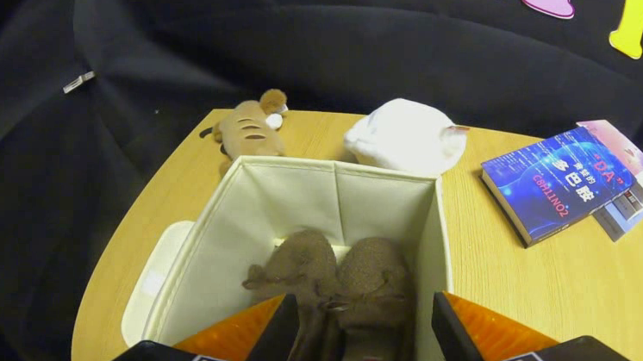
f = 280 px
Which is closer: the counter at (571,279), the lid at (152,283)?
the counter
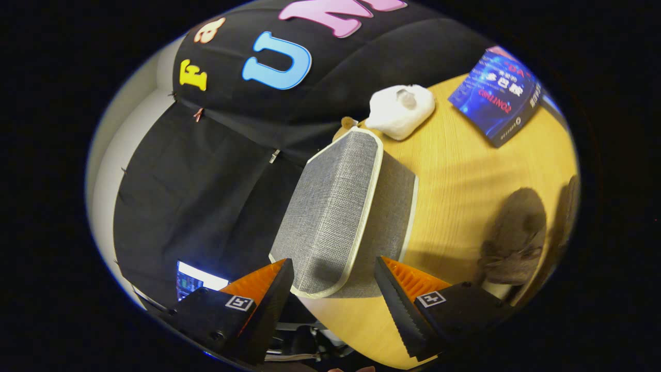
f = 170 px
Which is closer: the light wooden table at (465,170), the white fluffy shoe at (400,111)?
the light wooden table
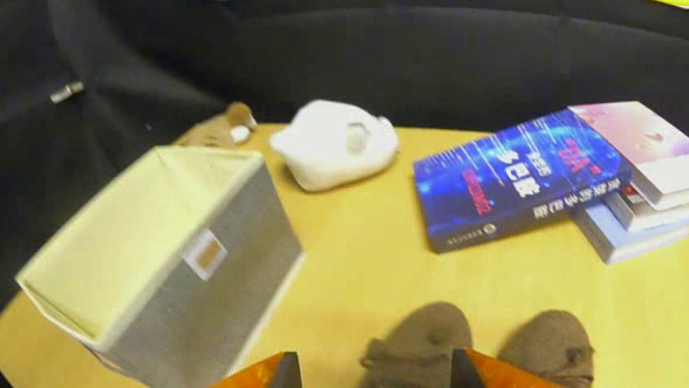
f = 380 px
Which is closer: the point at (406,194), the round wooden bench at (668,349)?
the round wooden bench at (668,349)
